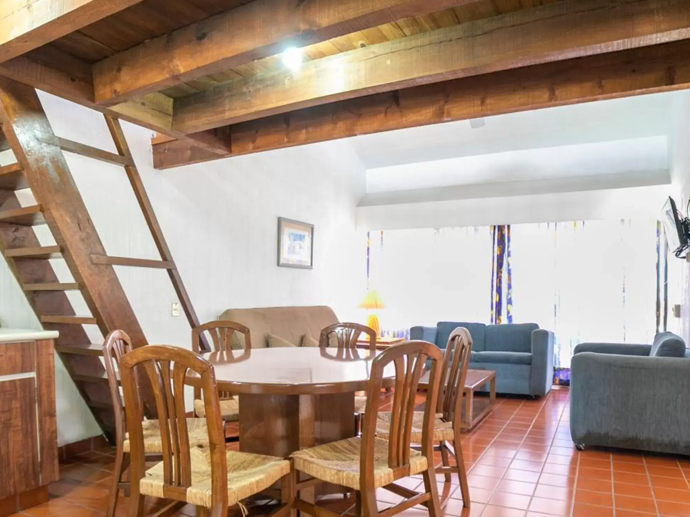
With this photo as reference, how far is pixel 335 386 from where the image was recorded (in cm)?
190

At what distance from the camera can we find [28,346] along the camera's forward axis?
2598 mm

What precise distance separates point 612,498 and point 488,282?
423 centimetres

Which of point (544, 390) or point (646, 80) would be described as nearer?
point (646, 80)

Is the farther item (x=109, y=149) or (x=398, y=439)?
(x=109, y=149)

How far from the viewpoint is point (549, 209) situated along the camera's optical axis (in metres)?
6.28

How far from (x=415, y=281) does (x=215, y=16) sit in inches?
201

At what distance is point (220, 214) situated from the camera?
4.79m

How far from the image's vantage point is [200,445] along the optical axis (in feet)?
7.09

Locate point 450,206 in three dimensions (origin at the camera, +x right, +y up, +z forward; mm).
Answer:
(1453, 685, 6823)

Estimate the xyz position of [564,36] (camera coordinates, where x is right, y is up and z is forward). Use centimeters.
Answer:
(96, 96, 223)

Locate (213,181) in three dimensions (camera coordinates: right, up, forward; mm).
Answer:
(-1186, 675, 4712)

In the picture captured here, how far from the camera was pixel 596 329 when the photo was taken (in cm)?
603

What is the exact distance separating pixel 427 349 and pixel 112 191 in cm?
289

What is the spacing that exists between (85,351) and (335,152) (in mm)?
4400

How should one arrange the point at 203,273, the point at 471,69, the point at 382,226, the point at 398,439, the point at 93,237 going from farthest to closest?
1. the point at 382,226
2. the point at 203,273
3. the point at 93,237
4. the point at 471,69
5. the point at 398,439

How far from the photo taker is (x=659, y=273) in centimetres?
568

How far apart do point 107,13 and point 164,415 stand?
5.09 ft

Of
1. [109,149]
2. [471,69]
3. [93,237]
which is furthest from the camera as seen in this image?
[109,149]

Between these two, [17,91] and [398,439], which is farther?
[17,91]

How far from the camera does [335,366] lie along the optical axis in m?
2.42

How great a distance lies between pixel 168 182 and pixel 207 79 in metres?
1.33

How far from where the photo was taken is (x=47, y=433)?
2612 millimetres
